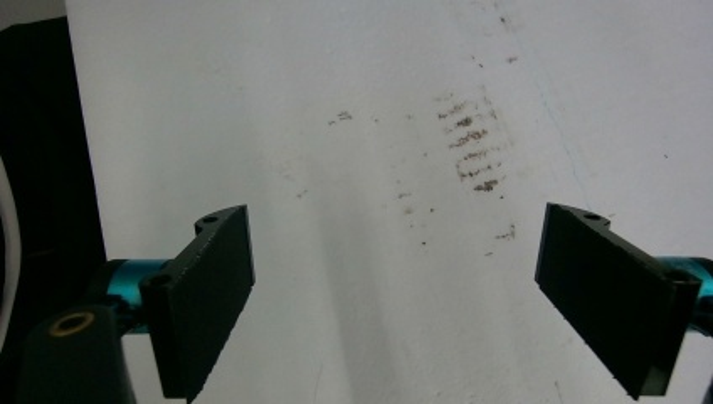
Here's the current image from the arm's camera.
(1) depth of the surface at (x=133, y=74)
In centimetres, please. Reply in plain English.
Solution: The depth is 24.1 cm.
(2) I'm trying to figure out how much farther back the surface at (x=473, y=246) is than the surface at (x=115, y=292). Any idea, in centimetres? Reply in plain English.
Solution: Approximately 15.8 cm.
(3) In terms of depth, which comes first from the camera: the surface at (x=671, y=300) or the surface at (x=480, y=61)? Reply in plain English.
Solution: The surface at (x=671, y=300) is nearer the lens.
